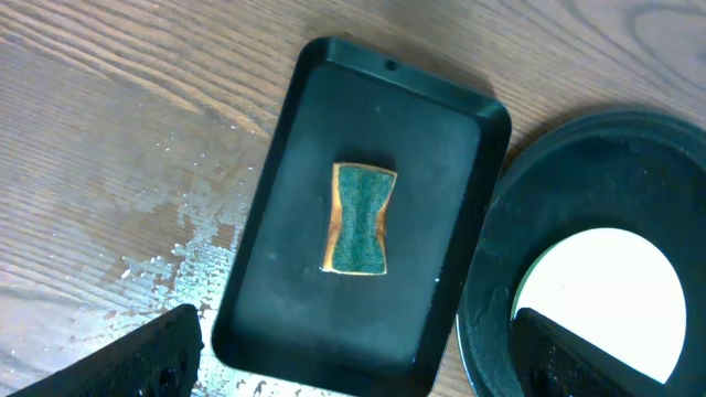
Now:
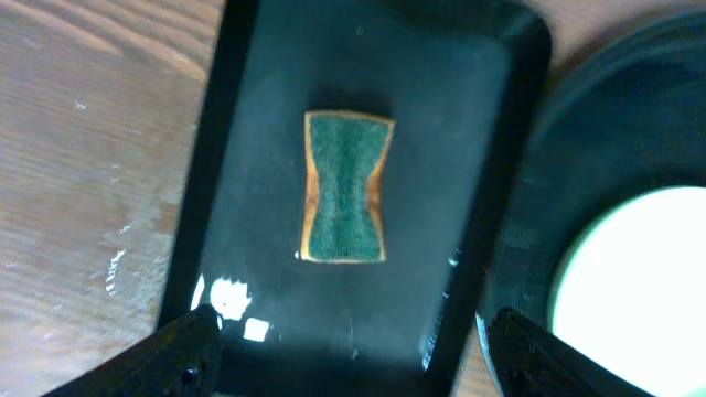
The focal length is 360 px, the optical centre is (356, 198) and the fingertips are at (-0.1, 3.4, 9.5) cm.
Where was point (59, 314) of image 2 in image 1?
[131, 307]
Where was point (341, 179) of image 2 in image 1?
[358, 212]
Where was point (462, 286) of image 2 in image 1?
[443, 298]
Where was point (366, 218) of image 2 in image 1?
[375, 242]
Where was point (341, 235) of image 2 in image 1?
[356, 253]
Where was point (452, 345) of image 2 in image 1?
[435, 347]
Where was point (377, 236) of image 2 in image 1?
[382, 255]
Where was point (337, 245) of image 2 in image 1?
[352, 260]
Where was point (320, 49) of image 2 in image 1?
[347, 119]
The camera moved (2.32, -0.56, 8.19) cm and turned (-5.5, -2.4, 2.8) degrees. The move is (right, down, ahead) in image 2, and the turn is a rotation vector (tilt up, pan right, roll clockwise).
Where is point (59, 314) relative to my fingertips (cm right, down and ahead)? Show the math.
Same point in image 1: (131, 307)
Lens distortion: small
Without the rotation = (131, 307) rotated by (5.5, 2.4, -2.8) degrees = (161, 278)
Shift in x = 161 - 59 = 102 px
Pixels from centre = 161 - 356 = -195 px
Depth = (focal length * move right - pixels from centre * move ahead) / shift = (360 * 2.32 - (-195) * 8.19) / 102 = (835.2 - (-1597.05)) / 102 = 2432.25 / 102 = 23.8 cm
Right of the camera: about -20.0 cm
Down from the camera: about 7.8 cm
From the fingertips = (right, down, depth) - fingertips = (-20.0, 7.8, 23.8) - (-0.1, 3.4, 9.5) = (-19.9, 4.4, 14.3) cm
Between the fingers? no
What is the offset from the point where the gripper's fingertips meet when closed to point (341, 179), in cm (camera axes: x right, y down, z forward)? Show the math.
Same point in image 1: (358, 212)
Lens distortion: small
Without the rotation = (358, 212) rotated by (5.5, 2.4, -2.8) degrees = (373, 177)
Shift in x = 373 - 341 = 32 px
Pixels from centre = 373 - 356 = 17 px
Depth = (focal length * move right - pixels from centre * move ahead) / shift = (360 * 2.32 - 17 * 8.19) / 32 = (835.2 - 139.23) / 32 = 695.97 / 32 = 21.7 cm
Right of the camera = (x - centre x) * depth / focal length = (341 - 356) * 21.7 / 360 = -0.9 cm
Down from the camera = (y - centre y) * depth / focal length = (179 - 198) * 21.7 / 360 = -1.1 cm
From the fingertips = (right, down, depth) - fingertips = (-0.9, -1.1, 21.7) - (-0.1, 3.4, 9.5) = (-0.8, -4.5, 12.2) cm
Between the fingers? no
